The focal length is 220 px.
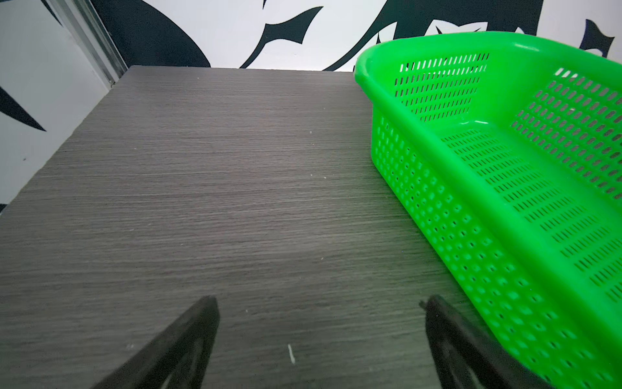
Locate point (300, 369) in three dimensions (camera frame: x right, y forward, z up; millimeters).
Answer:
(-11, 137, -108)

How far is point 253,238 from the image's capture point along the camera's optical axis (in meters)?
0.187

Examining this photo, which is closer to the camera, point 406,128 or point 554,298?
point 554,298

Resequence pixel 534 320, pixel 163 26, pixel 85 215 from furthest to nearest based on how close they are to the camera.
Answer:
pixel 163 26 → pixel 85 215 → pixel 534 320

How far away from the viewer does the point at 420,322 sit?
0.157m

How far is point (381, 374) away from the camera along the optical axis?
13.8cm

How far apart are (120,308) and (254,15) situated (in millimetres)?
392

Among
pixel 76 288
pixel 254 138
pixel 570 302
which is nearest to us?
pixel 570 302

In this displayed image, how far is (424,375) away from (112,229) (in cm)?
25.9

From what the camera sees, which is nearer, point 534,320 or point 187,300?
point 534,320

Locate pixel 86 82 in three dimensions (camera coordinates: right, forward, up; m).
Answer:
(-0.359, 0.335, 0.149)

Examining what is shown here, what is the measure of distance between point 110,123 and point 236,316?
0.276 meters

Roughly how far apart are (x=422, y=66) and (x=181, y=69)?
359 mm

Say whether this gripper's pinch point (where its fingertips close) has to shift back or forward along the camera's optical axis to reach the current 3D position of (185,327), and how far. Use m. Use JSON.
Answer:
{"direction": "back", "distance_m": 0.019}

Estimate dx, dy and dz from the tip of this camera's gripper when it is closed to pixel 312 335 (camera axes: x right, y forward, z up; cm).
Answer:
(-0.3, 5.4, -4.4)

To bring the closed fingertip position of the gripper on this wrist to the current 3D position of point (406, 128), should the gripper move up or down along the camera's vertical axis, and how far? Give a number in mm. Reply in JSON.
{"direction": "up", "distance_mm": 86}

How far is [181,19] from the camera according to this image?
34.2 centimetres

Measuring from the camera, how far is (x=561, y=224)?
212 millimetres

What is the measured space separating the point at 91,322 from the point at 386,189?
253mm

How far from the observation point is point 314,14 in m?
0.357

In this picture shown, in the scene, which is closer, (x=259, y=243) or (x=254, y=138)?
(x=259, y=243)

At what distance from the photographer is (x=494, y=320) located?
142 mm

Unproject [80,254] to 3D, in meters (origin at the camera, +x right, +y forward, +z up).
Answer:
(-0.186, 0.169, -0.050)

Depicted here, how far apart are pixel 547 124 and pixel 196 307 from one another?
1.228 ft

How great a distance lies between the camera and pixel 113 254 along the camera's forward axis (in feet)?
0.560

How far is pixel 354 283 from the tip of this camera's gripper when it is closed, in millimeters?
84

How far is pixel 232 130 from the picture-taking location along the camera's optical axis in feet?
0.893
